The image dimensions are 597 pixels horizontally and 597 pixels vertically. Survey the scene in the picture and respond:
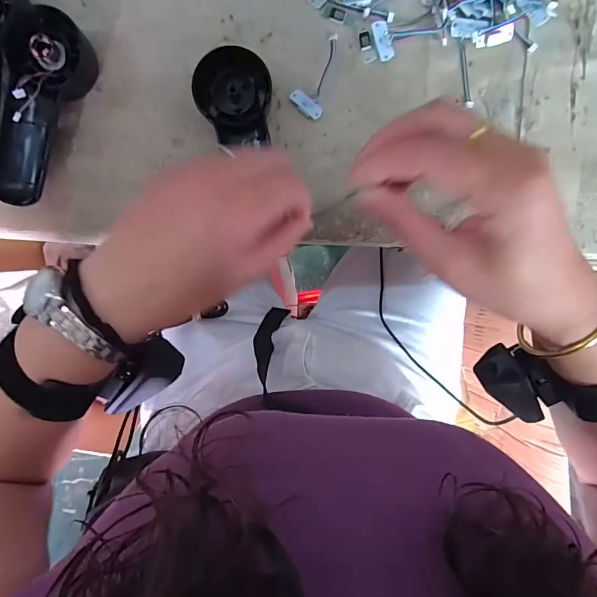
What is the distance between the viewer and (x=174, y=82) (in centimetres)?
34.0

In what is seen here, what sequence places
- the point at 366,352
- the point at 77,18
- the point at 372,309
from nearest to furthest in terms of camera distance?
the point at 77,18 < the point at 366,352 < the point at 372,309

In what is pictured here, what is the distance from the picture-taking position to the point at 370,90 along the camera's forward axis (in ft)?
1.123

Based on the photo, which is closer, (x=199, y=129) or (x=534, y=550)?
(x=534, y=550)

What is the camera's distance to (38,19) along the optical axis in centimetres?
30.9

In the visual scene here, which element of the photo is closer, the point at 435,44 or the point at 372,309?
the point at 435,44

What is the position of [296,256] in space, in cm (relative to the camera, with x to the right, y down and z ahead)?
(-0.5, -10.6, 100.8)

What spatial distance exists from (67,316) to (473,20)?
0.384 meters

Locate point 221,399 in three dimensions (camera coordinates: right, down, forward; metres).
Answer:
(-0.075, 0.100, 0.391)

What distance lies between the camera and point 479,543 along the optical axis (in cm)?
15.5

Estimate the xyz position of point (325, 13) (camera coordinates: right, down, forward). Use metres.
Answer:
(0.023, -0.241, 0.335)

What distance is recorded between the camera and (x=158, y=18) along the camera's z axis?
337 mm

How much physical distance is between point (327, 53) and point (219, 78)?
9.5cm

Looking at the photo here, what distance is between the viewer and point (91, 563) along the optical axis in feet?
0.448

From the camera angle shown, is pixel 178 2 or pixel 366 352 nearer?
pixel 178 2

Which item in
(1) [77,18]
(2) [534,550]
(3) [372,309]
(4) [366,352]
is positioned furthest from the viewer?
(3) [372,309]

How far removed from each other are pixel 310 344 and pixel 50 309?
25.2 cm

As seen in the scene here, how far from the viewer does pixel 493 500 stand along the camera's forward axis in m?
0.168

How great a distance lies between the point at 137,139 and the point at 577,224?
39.4 cm

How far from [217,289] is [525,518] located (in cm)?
17.8

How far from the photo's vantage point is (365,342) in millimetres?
461

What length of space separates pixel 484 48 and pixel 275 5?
0.181m

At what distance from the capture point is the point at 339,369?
0.412 meters
